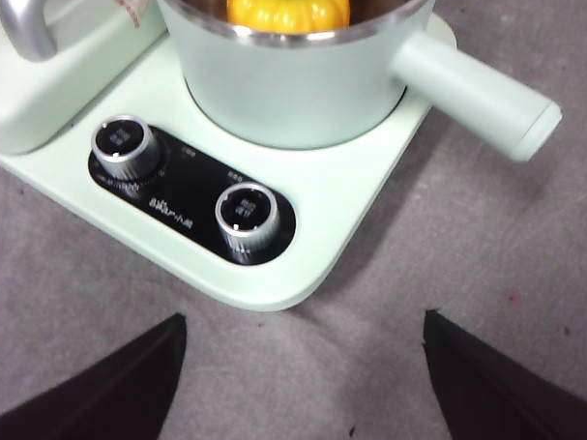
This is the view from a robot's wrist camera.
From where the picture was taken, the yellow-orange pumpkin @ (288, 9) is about 256 mm away.
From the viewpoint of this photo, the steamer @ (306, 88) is 222 mm away.
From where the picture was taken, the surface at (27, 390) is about 264 mm away.
